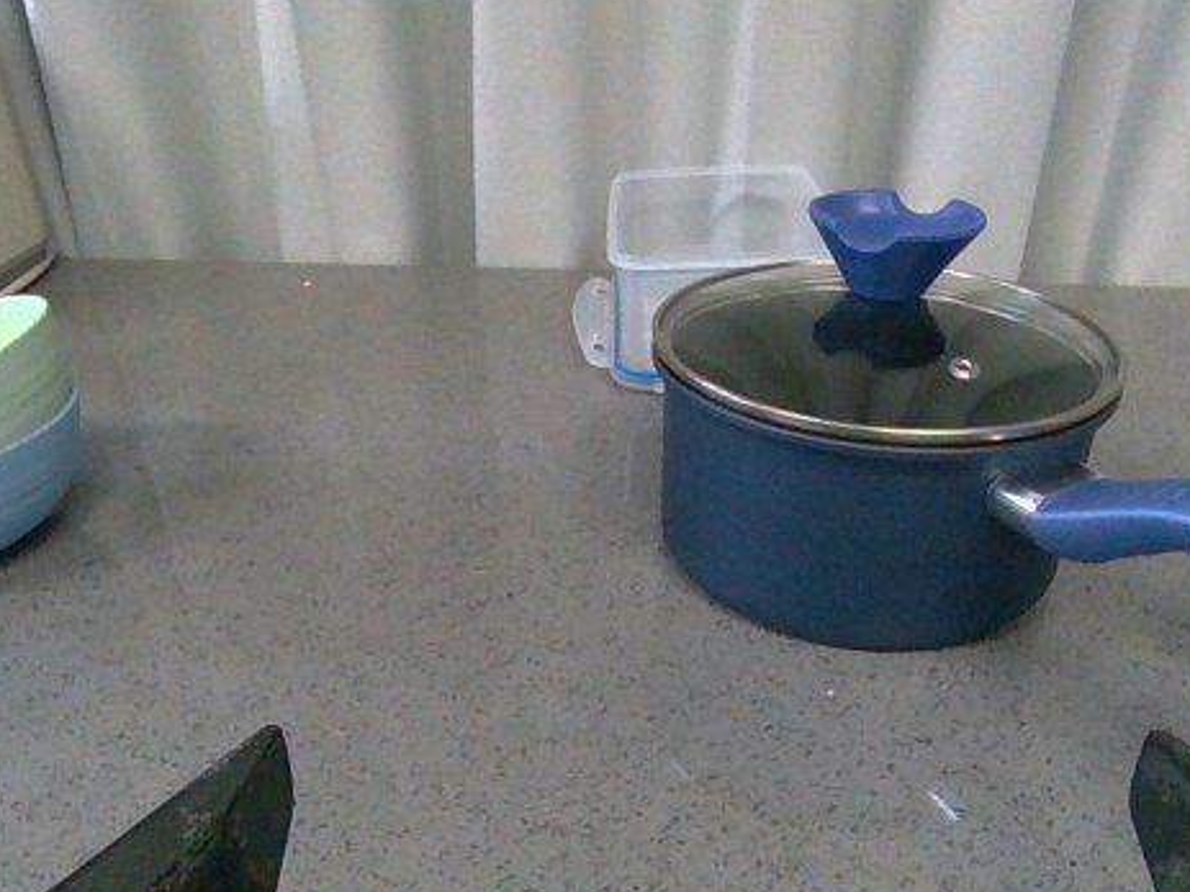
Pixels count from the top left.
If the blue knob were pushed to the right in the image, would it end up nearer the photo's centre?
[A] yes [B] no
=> [B] no
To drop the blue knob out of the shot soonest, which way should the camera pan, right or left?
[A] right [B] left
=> [B] left
